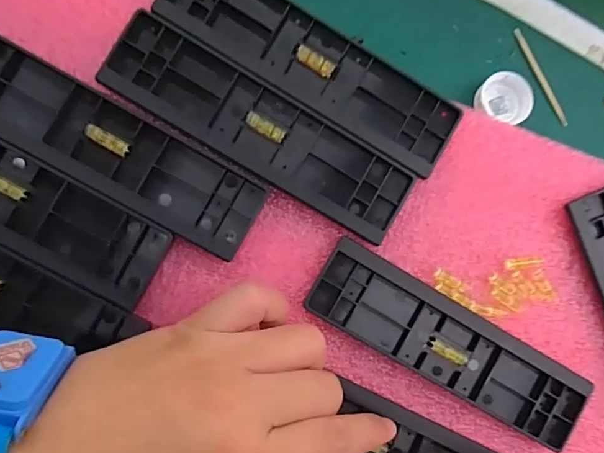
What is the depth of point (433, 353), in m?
0.24
